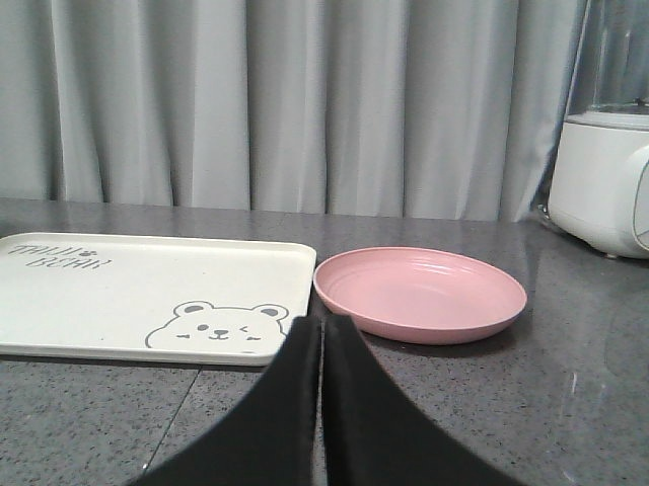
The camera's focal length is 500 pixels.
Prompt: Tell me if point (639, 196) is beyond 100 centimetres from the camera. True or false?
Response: false

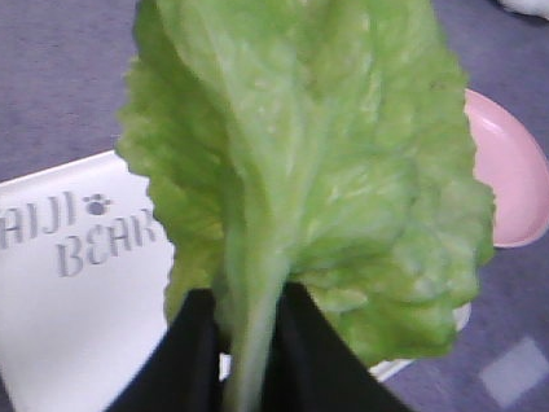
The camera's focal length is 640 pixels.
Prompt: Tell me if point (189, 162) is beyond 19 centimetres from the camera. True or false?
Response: false

